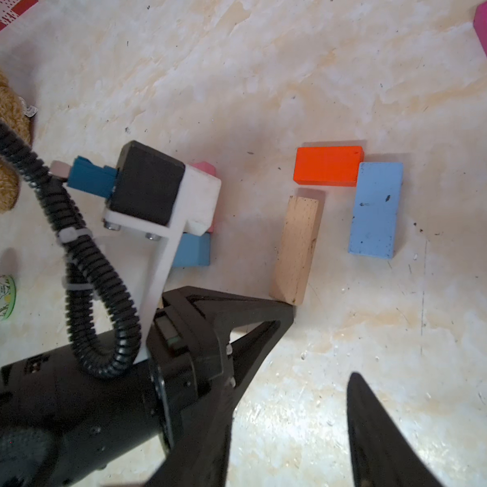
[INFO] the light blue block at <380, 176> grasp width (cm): 2.8
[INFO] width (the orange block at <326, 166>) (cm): 2.7
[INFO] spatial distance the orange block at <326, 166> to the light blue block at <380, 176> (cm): 4.0
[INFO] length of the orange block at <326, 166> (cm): 4.8
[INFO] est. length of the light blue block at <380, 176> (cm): 6.0
